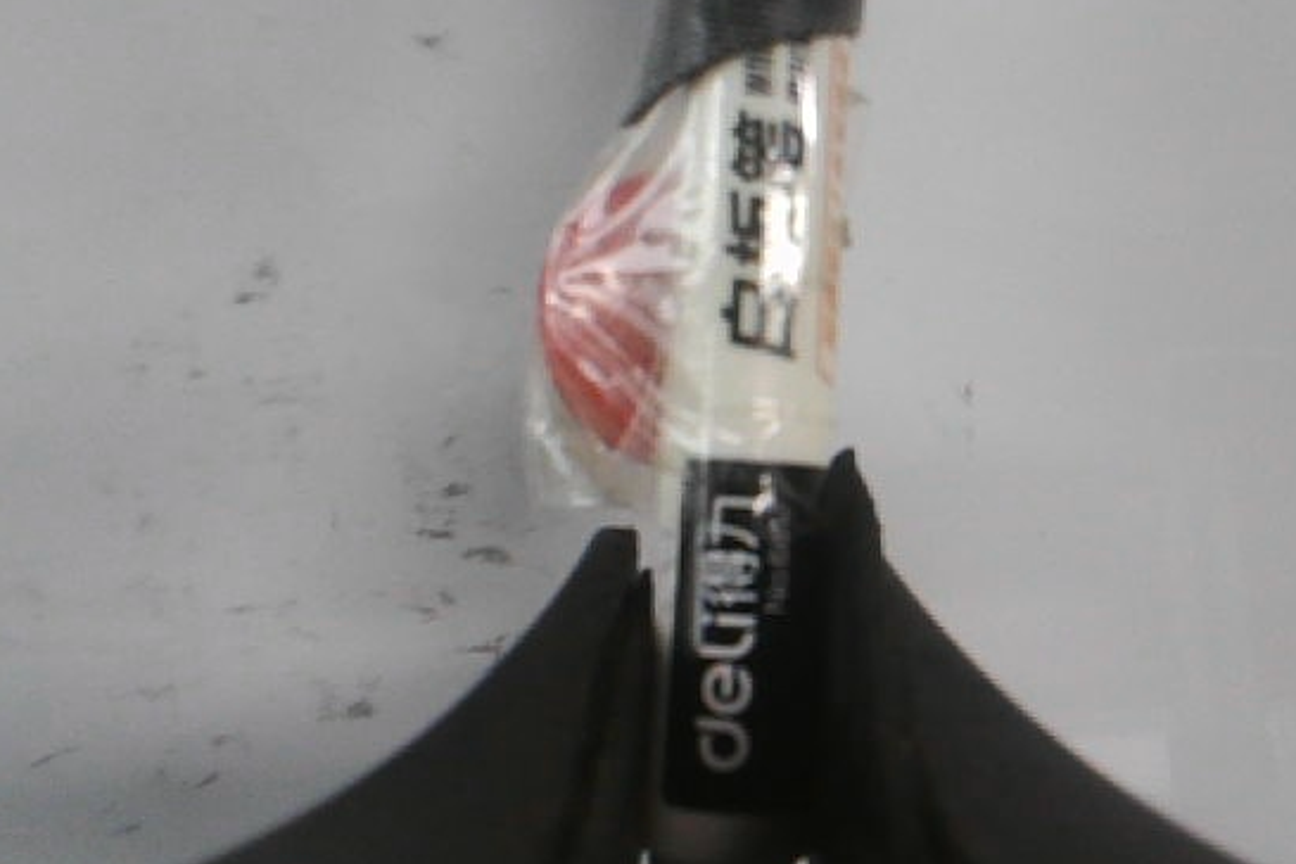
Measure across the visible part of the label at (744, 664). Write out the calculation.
Physical span ~ 2.9 cm
Opposite edges: (734, 809), (759, 464)
Apparent span = sqrt((759 - 734)**2 + (809 - 464)**2) = 346 px
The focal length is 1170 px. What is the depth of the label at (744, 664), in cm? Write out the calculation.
Distance from the camera = focal length * physical span / apparent span = 1170 * 2.9 / 346 = 9.8 cm
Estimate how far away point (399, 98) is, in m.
0.153
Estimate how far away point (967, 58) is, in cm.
15.5
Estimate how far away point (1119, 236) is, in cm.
16.4
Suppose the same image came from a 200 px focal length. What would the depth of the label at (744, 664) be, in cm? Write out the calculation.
Distance from the camera = focal length * physical span / apparent span = 200 * 2.9 / 346 = 1.7 cm
